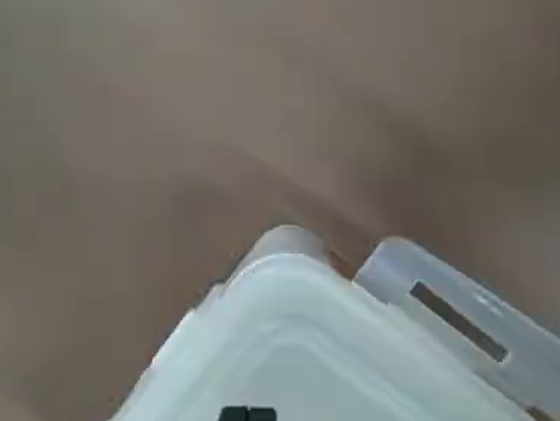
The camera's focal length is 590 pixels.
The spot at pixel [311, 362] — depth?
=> It's roughly 0.151 meters from the lens.
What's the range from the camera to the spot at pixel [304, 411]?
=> Close to 0.152 meters.
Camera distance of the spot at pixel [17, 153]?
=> Roughly 0.283 meters.
